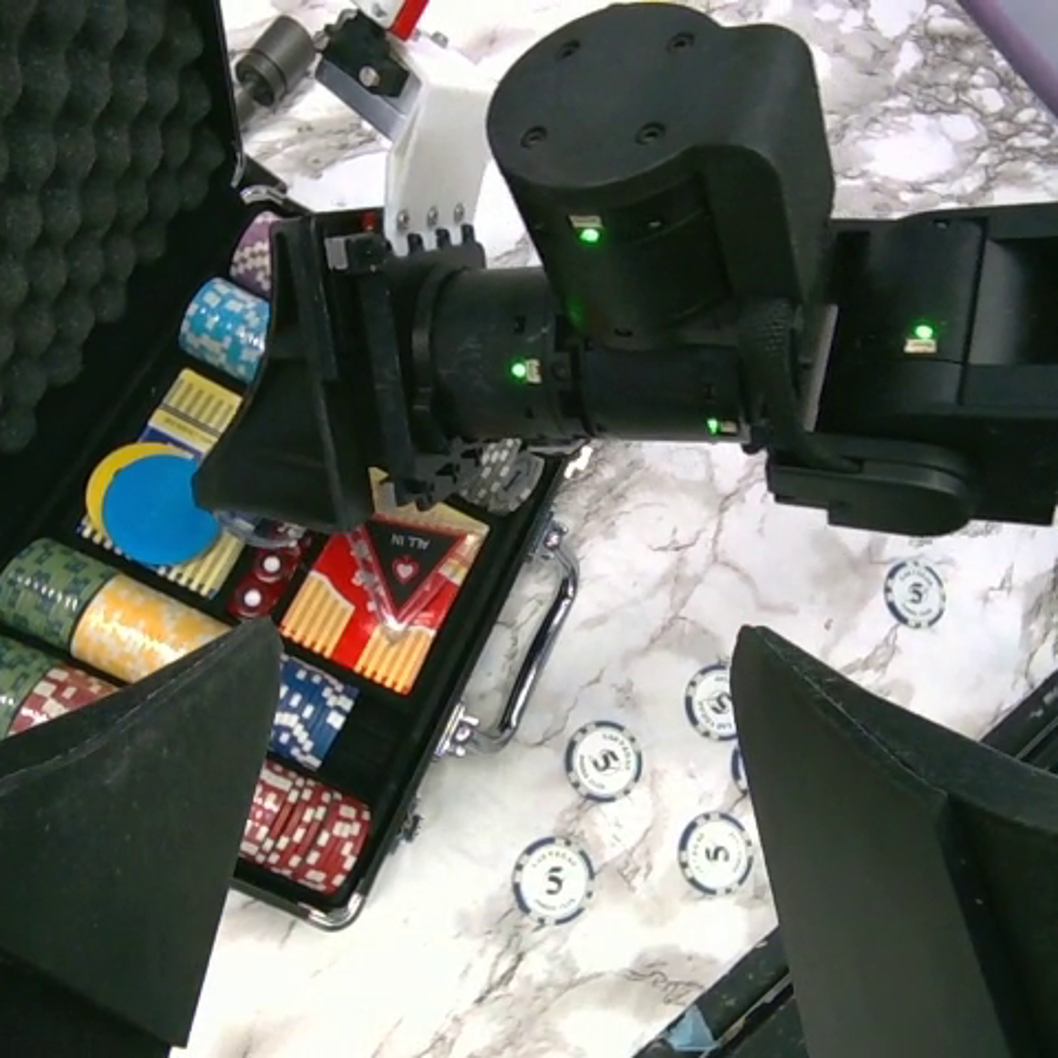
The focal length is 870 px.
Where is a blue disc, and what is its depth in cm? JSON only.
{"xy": [155, 523], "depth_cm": 37.4}
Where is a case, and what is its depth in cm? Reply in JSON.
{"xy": [42, 177], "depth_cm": 29.7}
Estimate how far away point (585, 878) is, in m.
0.42
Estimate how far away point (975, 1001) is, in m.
0.07
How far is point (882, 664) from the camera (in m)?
0.50
